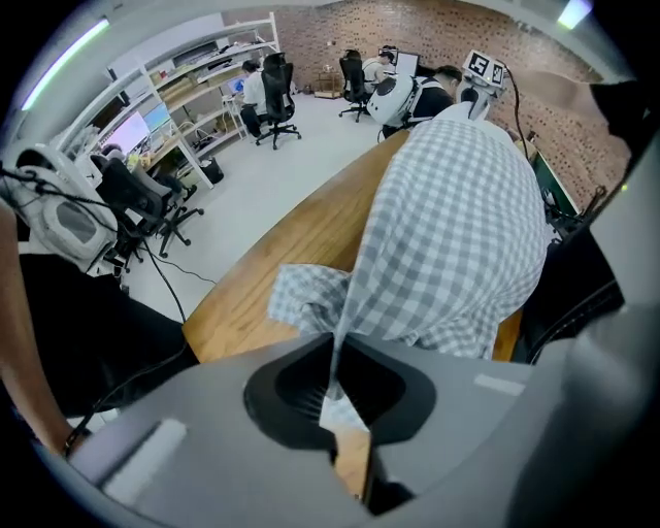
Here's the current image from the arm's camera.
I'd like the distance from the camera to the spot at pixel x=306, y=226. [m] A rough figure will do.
The spot at pixel x=306, y=226 appears at a camera distance of 0.33 m.
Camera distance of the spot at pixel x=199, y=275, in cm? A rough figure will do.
The spot at pixel x=199, y=275 sits 105 cm from the camera.
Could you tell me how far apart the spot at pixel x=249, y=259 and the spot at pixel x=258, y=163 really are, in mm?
The real-world distance between the spot at pixel x=249, y=259 and the spot at pixel x=258, y=163 is approximately 2081 mm.
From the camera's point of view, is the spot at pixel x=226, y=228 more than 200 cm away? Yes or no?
no
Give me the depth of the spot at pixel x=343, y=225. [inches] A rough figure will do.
The distance between the lens and the spot at pixel x=343, y=225 is 13 in.
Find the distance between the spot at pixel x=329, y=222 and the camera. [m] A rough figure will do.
The spot at pixel x=329, y=222 sits 0.33 m from the camera.
